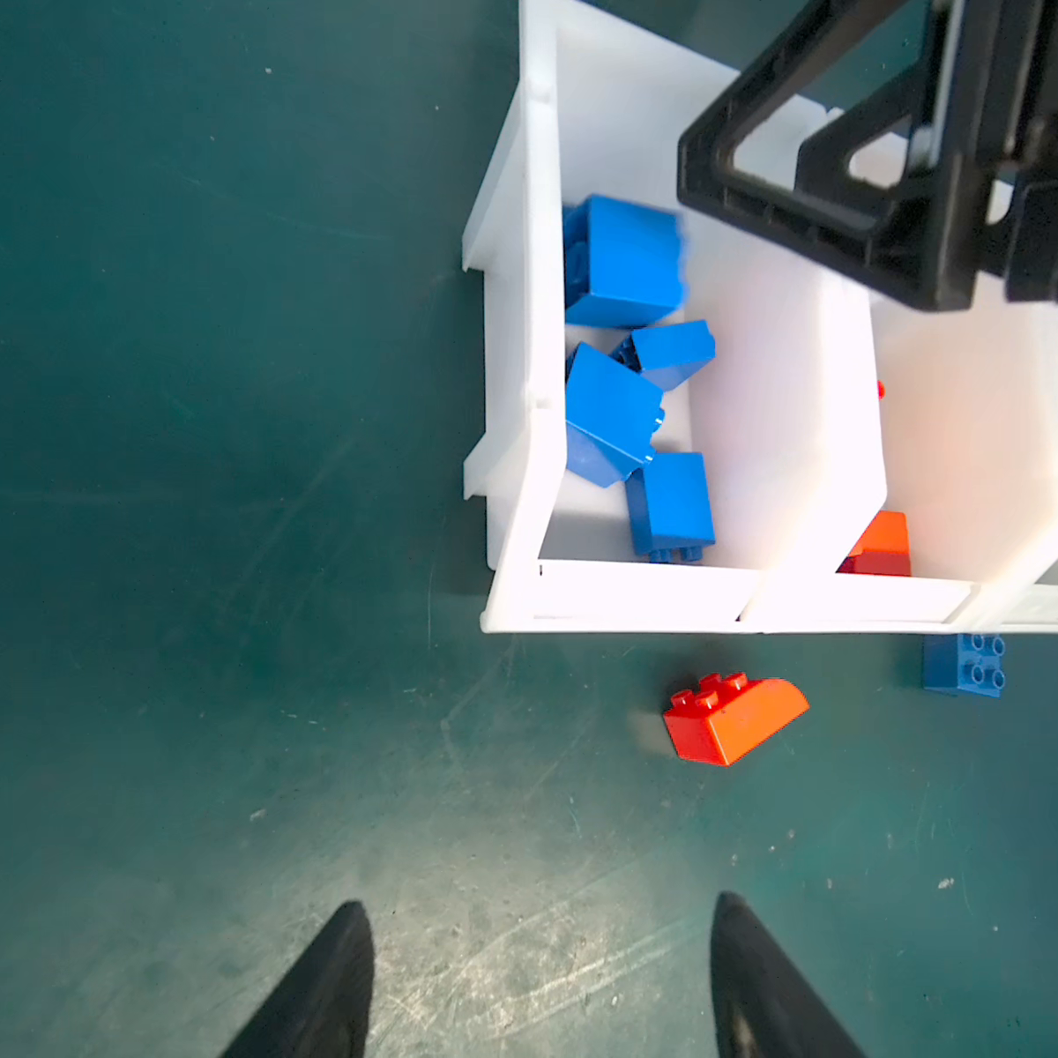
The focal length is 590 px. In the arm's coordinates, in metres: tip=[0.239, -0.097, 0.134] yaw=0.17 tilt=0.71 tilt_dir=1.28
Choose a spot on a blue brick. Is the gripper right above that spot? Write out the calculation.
Blue brick: pixel (964, 659)
Going straight down, the gripper lands at: (405, 772)
Gap right in the image ≈ 0.276 m
Gap up in the image ≈ 0.036 m
Image right, in the arm's axes = (cos(yaw), sin(yaw)) = (cos(0.17), sin(0.17)) = (0.986, 0.169)
Image up, in the arm's axes = (-sin(yaw), cos(yaw)) = (-0.169, 0.986)
Move = gap right * image right + gap up * image up = 0.276 * (0.986, 0.169) + 0.036 * (-0.169, 0.986) = (0.266, 0.082) m
Goal = tip + move = (0.239, -0.097) + (0.266, 0.082) = (0.505, -0.015) m
Length of the move = sqrt(0.266^2 + 0.082^2) = 0.278 m
Lined up (within 0.02 m)? 0.278 >= 0.02, so no
